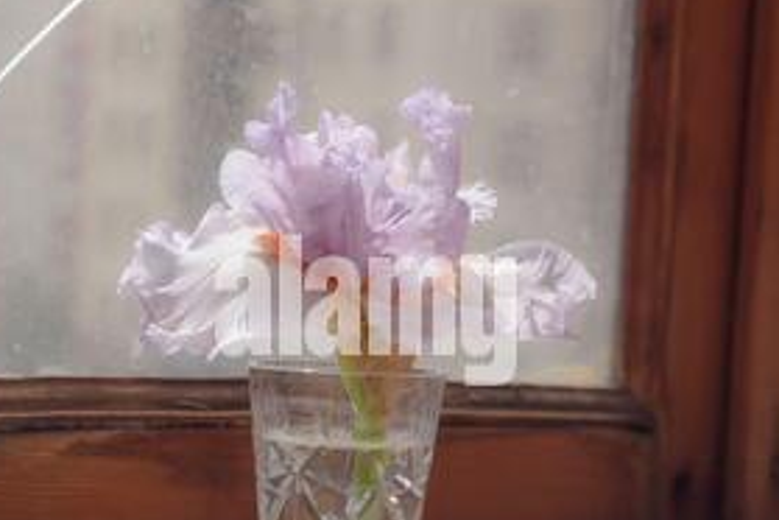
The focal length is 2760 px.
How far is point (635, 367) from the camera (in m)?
1.229
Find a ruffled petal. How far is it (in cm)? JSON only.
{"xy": [188, 278], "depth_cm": 96.8}
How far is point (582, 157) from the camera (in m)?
1.221
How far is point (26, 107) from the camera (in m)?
1.051
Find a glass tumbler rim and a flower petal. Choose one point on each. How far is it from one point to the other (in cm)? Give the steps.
Glass tumbler rim: pixel (336, 370), depth: about 99.0 cm
Flower petal: pixel (545, 289), depth: about 99.1 cm
Offset across the image: about 8.1 cm
Depth offset = 99.1 - 99.0 = 0.1 cm
Total distance = sqrt(offset across the image^2 + depth offset^2) = sqrt(8.1^2 + 0.1^2) = 8.1 cm
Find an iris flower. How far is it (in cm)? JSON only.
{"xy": [350, 230], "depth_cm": 96.1}
